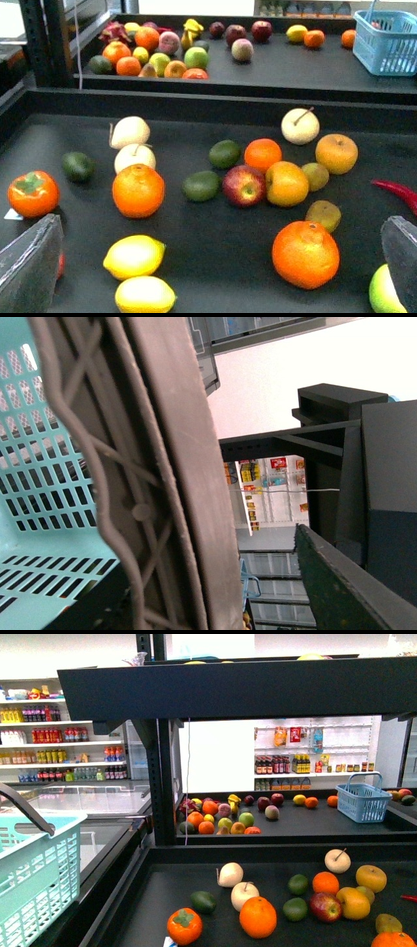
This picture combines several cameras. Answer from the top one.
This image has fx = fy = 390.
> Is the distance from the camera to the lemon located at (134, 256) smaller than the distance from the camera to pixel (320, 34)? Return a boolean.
true
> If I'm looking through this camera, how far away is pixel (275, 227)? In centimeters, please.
roughly 72.3 cm
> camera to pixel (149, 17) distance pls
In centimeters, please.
roughly 186.2 cm
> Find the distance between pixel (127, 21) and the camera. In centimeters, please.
roughly 187.0 cm
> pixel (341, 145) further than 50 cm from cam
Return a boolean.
true
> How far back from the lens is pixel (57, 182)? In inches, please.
roughly 32.1 in
